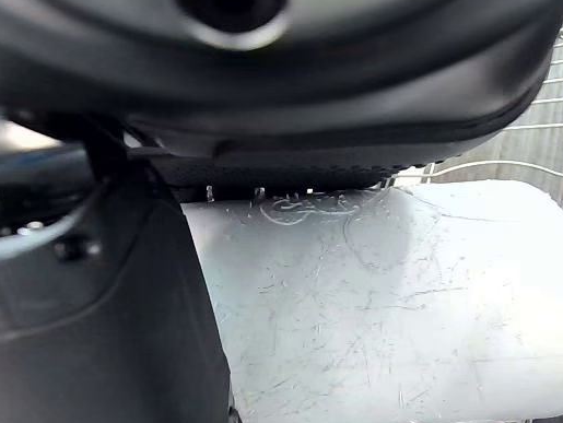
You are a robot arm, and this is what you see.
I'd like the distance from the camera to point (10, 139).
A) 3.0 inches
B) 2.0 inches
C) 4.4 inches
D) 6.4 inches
B)
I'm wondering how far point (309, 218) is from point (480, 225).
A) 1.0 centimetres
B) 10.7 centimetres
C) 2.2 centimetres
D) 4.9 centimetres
D)
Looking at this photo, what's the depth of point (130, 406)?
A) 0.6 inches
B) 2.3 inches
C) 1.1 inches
B)
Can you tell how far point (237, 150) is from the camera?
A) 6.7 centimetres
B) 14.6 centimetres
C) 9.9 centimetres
A)
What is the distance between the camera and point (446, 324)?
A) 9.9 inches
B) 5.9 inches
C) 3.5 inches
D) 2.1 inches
C)
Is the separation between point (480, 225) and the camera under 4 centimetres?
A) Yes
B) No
B)
